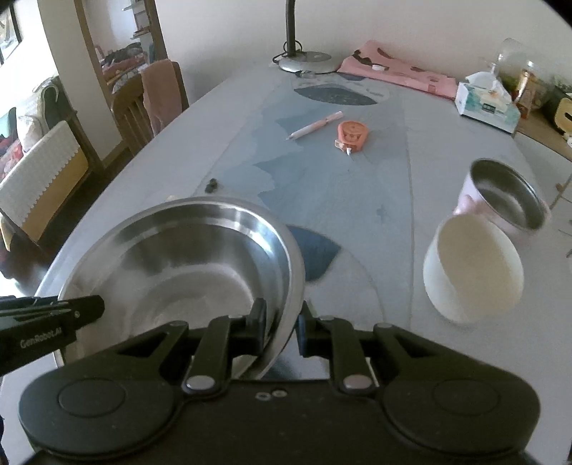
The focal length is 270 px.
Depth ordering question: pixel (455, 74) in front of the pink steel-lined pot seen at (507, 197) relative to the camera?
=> Nope
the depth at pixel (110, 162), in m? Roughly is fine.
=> 1.79 metres or so.
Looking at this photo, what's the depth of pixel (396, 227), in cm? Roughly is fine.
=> Pixel (396, 227) sits about 30 centimetres away.
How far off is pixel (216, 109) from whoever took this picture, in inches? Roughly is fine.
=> Estimated at 21 inches.
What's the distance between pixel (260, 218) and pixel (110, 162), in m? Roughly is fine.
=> ~2.22 metres
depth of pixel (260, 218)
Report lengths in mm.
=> Around 177 millimetres.
